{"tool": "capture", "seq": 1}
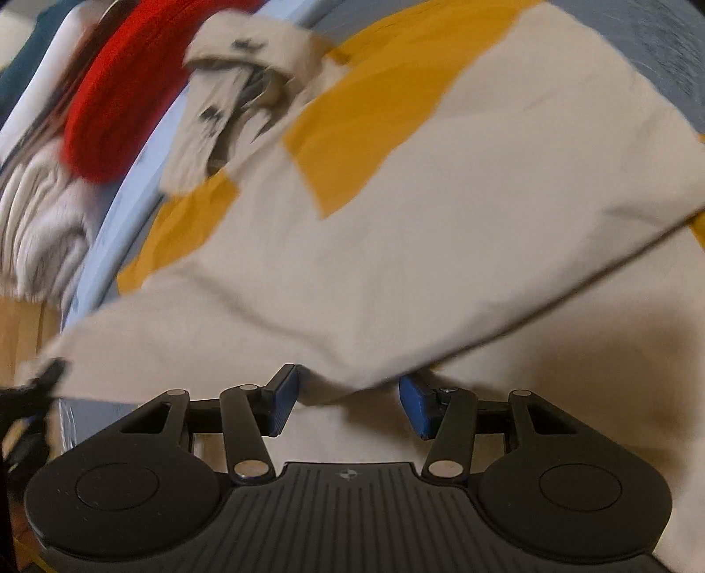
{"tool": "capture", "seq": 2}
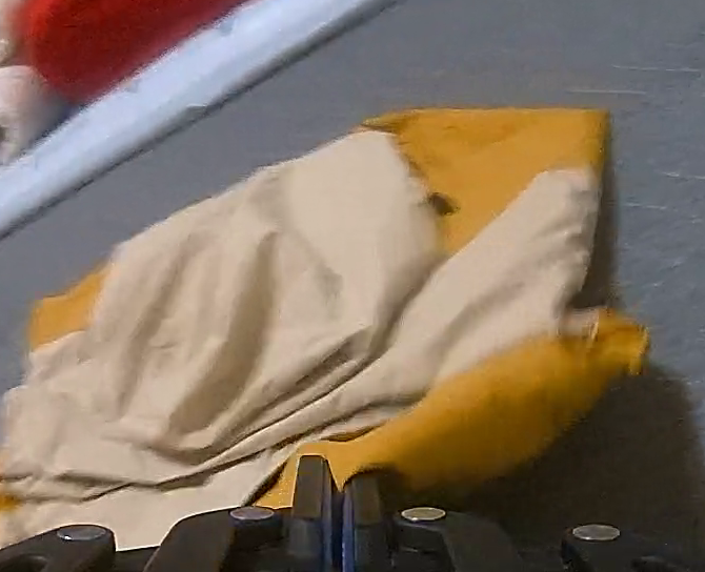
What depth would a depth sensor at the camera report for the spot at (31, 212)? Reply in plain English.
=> The camera sees the spot at (31, 212) at a depth of 44.4 inches.
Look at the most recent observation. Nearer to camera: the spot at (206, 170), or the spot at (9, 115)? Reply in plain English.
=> Comparing how far the spot at (206, 170) and the spot at (9, 115) are from the camera, the nearer is the spot at (206, 170).
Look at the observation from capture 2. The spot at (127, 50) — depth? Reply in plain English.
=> The depth of the spot at (127, 50) is 46.3 inches.
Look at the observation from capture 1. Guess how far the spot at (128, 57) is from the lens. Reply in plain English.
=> Measured from the camera, the spot at (128, 57) is 14.7 inches away.
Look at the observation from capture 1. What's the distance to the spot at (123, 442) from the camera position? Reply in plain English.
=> In camera coordinates, the spot at (123, 442) has a depth of 2.2 inches.
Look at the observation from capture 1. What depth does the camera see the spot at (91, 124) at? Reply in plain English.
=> Measured from the camera, the spot at (91, 124) is 17.5 inches away.
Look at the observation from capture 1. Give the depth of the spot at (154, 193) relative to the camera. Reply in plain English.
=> The spot at (154, 193) has a depth from the camera of 18.9 inches.
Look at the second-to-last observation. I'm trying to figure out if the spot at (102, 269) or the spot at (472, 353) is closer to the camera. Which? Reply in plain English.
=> Between the spot at (102, 269) and the spot at (472, 353), the one more in the foreground is the spot at (472, 353).
